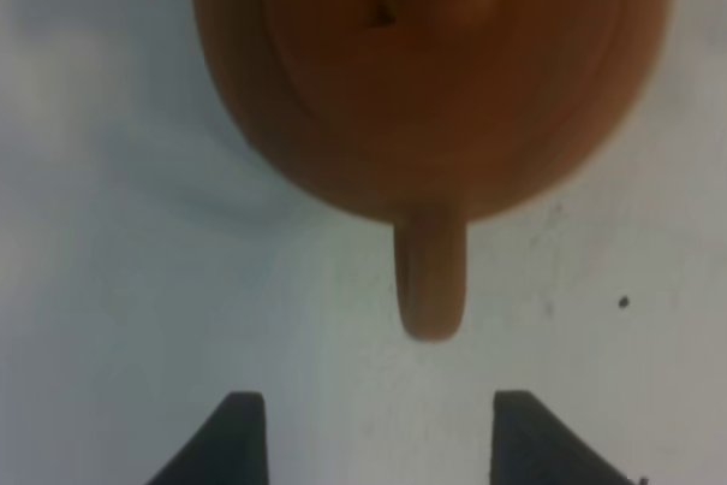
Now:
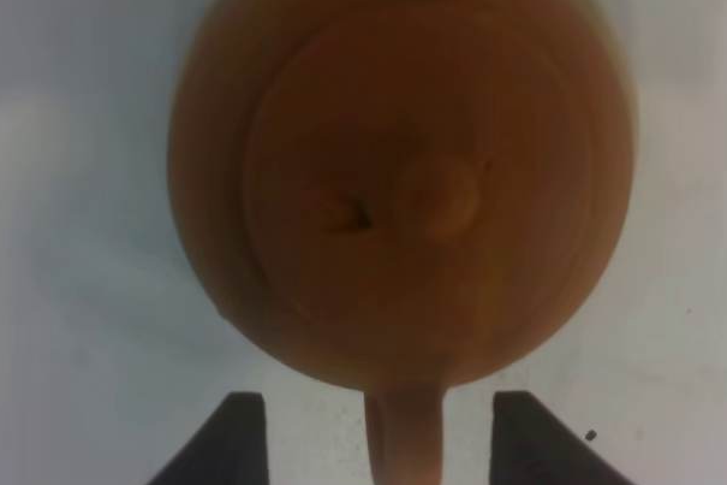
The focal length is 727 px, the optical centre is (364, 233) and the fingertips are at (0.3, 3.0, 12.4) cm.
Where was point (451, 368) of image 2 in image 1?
[474, 186]
